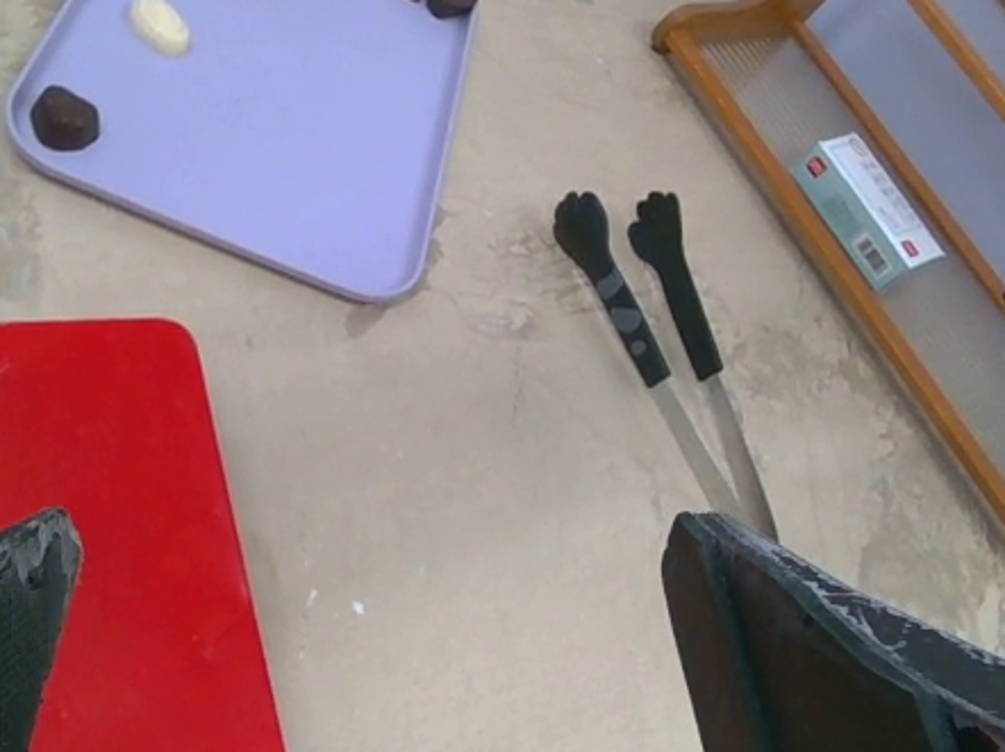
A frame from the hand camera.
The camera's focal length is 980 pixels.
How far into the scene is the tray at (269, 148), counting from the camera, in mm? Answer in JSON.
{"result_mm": 532}
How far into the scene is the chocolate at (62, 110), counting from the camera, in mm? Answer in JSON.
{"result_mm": 464}
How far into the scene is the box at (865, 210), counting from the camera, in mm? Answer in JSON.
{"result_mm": 684}
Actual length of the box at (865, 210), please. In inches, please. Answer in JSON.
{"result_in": 4}
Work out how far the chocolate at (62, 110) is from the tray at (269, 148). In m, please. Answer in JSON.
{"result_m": 0.11}
